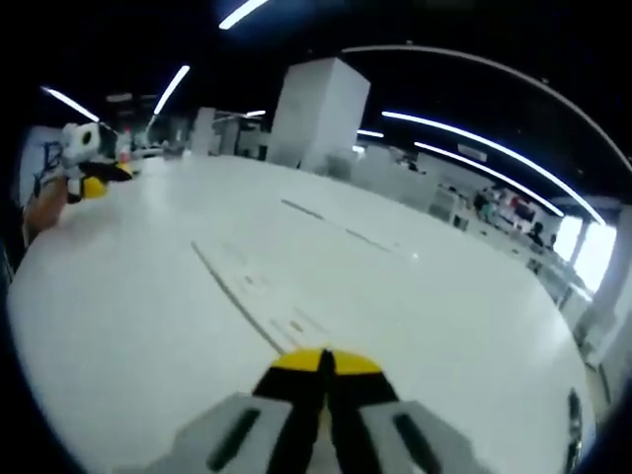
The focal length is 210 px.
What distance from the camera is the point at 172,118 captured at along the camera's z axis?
3.46m

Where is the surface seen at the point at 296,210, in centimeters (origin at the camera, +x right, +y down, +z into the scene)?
(-4.9, -7.3, 38.6)

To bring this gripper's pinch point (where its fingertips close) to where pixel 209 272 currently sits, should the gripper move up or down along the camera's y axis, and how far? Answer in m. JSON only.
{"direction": "up", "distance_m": 0.035}

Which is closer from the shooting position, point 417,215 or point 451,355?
point 451,355

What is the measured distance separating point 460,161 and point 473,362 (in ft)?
21.32

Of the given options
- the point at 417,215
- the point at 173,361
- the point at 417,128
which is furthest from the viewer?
the point at 417,128

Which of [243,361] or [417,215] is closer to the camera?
[243,361]

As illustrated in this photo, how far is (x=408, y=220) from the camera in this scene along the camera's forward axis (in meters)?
0.55

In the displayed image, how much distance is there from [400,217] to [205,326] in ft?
1.80

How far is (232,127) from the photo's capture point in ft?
14.92

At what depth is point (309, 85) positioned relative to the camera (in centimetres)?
235.4

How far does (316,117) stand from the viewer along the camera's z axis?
2.43m

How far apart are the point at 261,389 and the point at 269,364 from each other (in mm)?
37

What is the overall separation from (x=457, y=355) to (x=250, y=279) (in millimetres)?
190

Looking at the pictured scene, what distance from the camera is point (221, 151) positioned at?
4.79m

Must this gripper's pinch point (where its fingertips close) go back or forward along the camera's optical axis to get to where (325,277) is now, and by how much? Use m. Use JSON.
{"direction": "forward", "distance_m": 0.073}

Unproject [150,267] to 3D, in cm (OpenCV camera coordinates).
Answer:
(-15.6, 1.6, 14.0)

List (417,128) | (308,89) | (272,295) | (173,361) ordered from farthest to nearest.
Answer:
(417,128) > (308,89) > (272,295) > (173,361)

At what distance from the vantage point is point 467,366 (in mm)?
119

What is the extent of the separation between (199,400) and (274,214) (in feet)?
0.98

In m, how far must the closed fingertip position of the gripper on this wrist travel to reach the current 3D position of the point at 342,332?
0.01

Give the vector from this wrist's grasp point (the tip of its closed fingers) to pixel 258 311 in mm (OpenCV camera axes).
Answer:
(-57, -11, 11)

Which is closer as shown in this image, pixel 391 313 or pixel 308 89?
pixel 391 313

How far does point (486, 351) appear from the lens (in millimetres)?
136

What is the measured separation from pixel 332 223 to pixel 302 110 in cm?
296.3

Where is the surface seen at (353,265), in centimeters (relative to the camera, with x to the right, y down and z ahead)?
(3.5, 1.8, 24.0)

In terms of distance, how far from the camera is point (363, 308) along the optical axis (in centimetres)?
17.0
